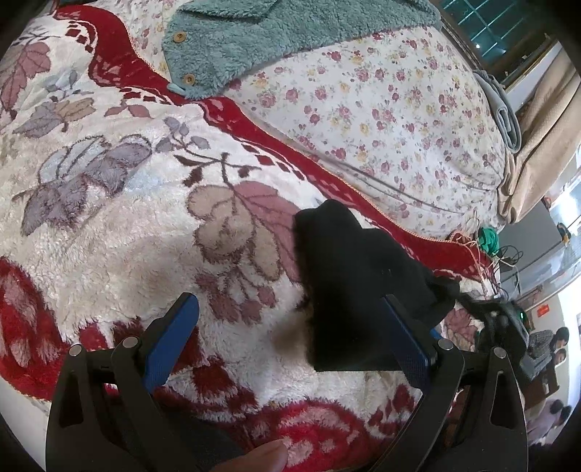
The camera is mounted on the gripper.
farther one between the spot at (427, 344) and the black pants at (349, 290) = black pants at (349, 290)
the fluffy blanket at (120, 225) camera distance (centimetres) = 13.4
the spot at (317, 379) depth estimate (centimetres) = 16.5
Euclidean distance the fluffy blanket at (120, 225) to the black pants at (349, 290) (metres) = 0.182
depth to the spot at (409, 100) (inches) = 16.2
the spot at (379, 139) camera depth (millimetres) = 437
